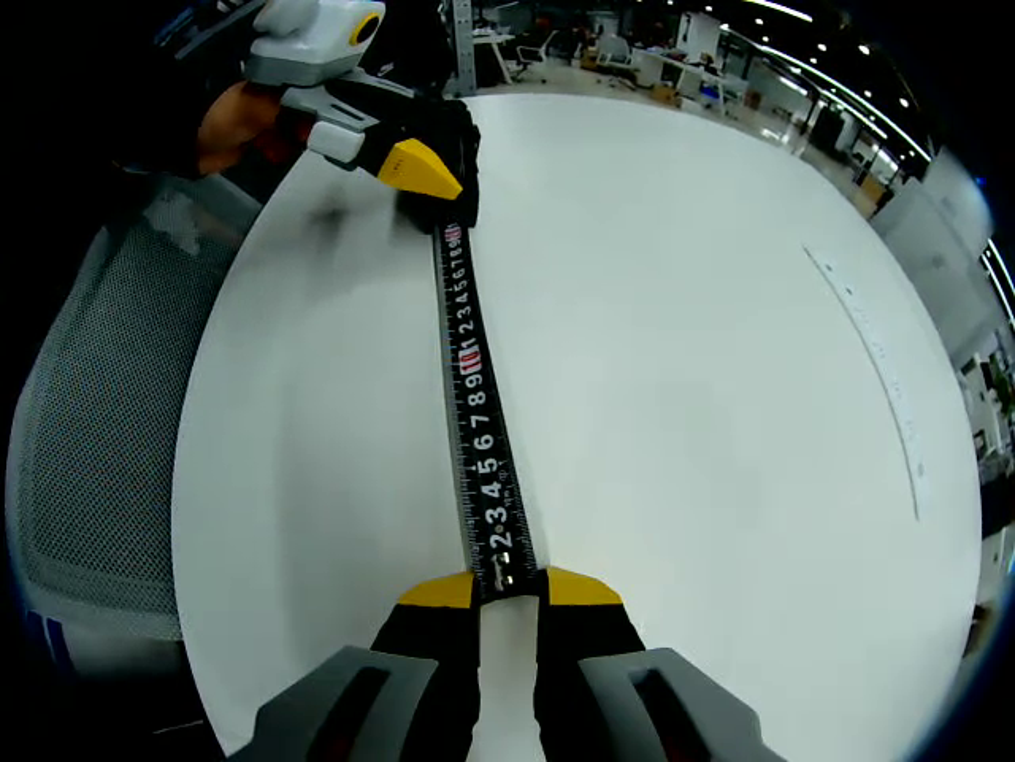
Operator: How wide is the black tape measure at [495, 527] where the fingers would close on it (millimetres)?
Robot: 22 millimetres.
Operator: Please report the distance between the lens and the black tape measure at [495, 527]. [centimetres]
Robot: 11.4 centimetres.
